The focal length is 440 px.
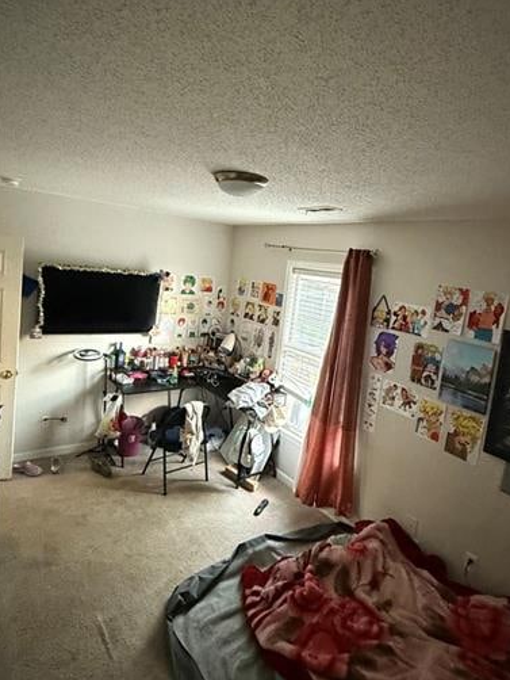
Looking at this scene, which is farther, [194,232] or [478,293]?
[194,232]

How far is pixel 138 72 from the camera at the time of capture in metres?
1.01

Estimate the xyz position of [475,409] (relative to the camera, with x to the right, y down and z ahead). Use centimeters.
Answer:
(127, 39, 255)

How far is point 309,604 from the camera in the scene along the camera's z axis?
230 centimetres

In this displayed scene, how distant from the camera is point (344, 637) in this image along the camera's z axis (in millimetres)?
2103

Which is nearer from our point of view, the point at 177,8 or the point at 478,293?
the point at 177,8

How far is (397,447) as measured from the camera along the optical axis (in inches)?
118

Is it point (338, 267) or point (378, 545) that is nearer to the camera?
point (378, 545)

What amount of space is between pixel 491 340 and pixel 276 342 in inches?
79.5

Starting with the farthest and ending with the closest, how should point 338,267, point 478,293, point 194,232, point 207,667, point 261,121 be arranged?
point 194,232
point 338,267
point 478,293
point 207,667
point 261,121

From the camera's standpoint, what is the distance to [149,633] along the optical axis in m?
2.32

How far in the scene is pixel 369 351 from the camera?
3.19 meters

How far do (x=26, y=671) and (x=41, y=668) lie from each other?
0.20ft

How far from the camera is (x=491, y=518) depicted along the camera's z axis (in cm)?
246

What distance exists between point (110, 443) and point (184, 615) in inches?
78.6

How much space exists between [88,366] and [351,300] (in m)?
2.49

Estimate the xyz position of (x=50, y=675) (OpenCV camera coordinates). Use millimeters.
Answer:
(-911, 1480, 2044)

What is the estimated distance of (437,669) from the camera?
189cm

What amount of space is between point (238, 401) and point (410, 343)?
60.0 inches

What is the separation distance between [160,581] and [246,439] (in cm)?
135

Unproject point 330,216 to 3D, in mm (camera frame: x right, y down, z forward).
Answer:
(545, -905, 3094)

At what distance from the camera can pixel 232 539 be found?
3133 mm

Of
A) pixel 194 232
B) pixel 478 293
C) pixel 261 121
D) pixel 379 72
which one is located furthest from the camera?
pixel 194 232
